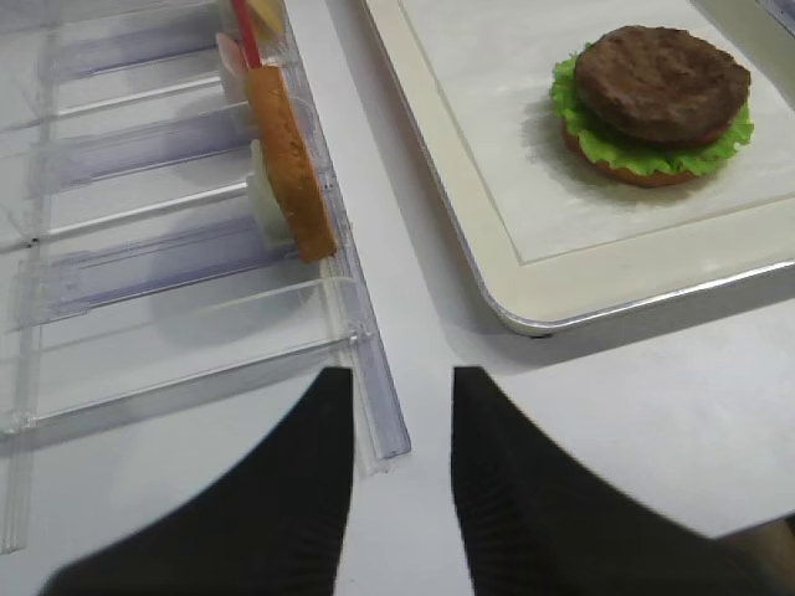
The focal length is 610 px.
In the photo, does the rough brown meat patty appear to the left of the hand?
No.
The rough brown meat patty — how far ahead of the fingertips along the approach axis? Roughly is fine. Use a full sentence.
Moving straight along its axis, the tool tip reaches the level of the rough brown meat patty after 29 cm.
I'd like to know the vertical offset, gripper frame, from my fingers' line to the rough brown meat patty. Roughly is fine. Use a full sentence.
To line the gripper up with the rough brown meat patty in its own frame, it must move 4 cm up.
